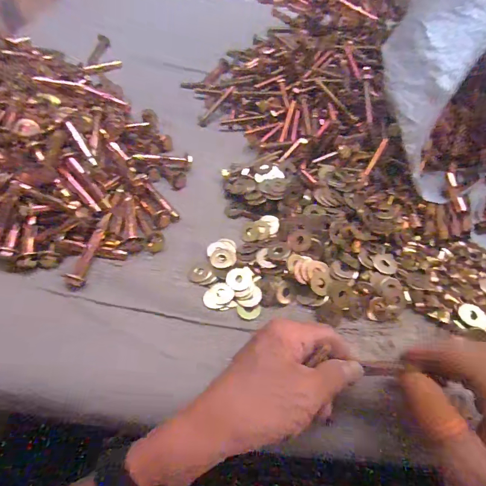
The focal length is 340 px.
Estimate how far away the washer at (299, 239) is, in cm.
31.2
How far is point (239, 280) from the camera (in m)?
0.307
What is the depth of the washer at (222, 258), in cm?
32.2
